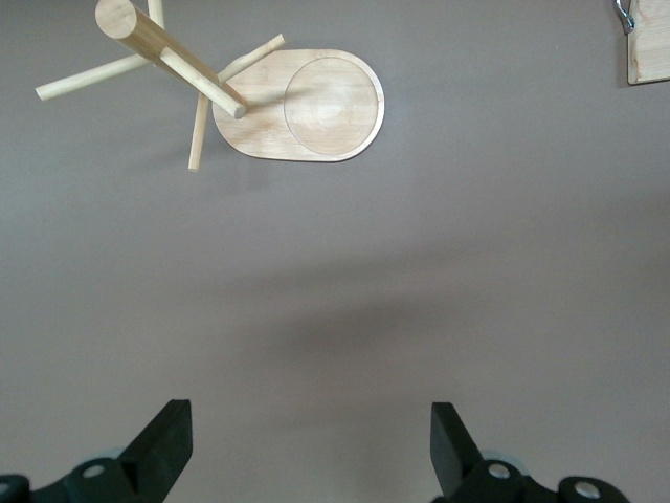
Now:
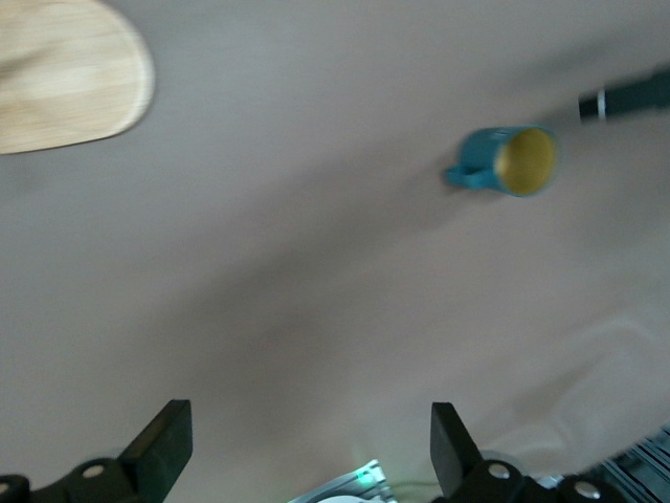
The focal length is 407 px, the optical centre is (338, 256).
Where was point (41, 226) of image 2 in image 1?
[257, 218]
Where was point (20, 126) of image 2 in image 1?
[274, 139]
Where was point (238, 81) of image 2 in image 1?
[448, 140]
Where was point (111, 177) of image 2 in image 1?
[323, 193]
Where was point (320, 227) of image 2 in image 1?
[479, 281]
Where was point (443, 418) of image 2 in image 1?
on the gripper
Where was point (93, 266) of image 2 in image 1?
[283, 261]
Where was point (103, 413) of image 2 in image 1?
[242, 388]
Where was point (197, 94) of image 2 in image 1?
[412, 144]
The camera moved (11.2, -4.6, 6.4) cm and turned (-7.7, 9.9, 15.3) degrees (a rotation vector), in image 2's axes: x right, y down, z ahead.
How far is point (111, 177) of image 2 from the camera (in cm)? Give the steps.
In image 1: (323, 193)
Lens distortion: small
Without the rotation = (323, 193) rotated by (7.7, -9.9, -15.3) degrees = (226, 150)
Shift in x = 226 - 111 = 115 px
Pixels from centre = 226 - 338 = -112 px
Depth = (focal length * move right - pixels from centre * move ahead) / shift = (407 * 11.2 - (-112) * 6.4) / 115 = (4558.4 - (-716.8)) / 115 = 5275.2 / 115 = 45.9 cm
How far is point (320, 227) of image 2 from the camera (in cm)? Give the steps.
In image 1: (479, 281)
Lens distortion: small
Without the rotation = (479, 281) rotated by (7.7, -9.9, -15.3) degrees = (400, 199)
Shift in x = 400 - 320 = 80 px
Pixels from centre = 400 - 338 = 62 px
Depth = (focal length * move right - pixels from centre * move ahead) / shift = (407 * 11.2 - 62 * 6.4) / 80 = (4558.4 - 396.8) / 80 = 4161.6 / 80 = 52.0 cm
